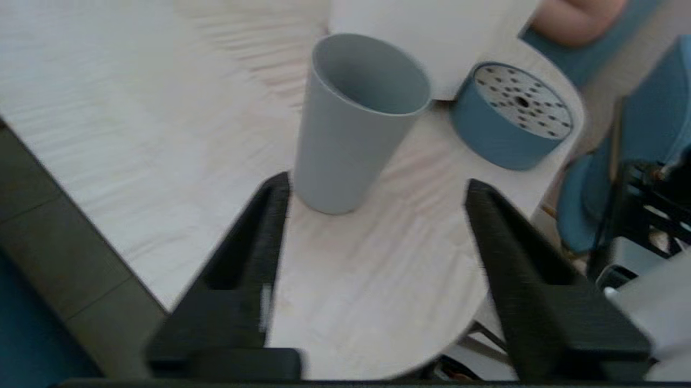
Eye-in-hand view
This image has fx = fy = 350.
**Question:** What's the actual width across the grey cup located at (353, 124) in cm? Roughly is fine.
**Answer:** 7

**Question:** How much is the distance from the grey cup located at (353, 124) to the perforated drip tray located at (513, 115) in cm? Roughly is fine.
**Answer:** 22

**Question:** longest dimension the grey cup located at (353, 124)
In cm, please. Roughly is fine.
**Answer:** 13

**Question:** Camera distance of the perforated drip tray located at (513, 115) in cm? Roughly is fine.
**Answer:** 36

**Question:** Say the depth of the grey cup located at (353, 124). In cm, please. Roughly is fine.
**Answer:** 21

